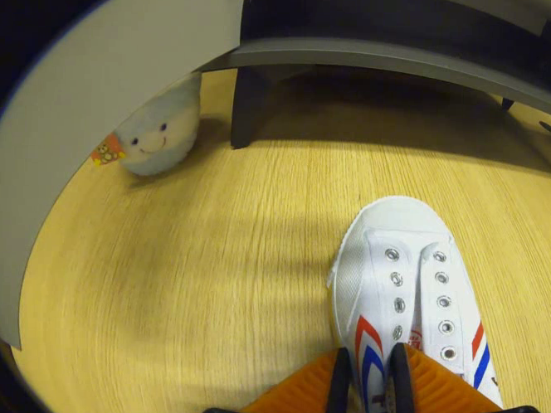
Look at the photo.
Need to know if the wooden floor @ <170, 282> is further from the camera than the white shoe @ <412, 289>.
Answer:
yes
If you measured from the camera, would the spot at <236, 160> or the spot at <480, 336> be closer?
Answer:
the spot at <480, 336>
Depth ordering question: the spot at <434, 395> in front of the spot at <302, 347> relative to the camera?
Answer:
yes
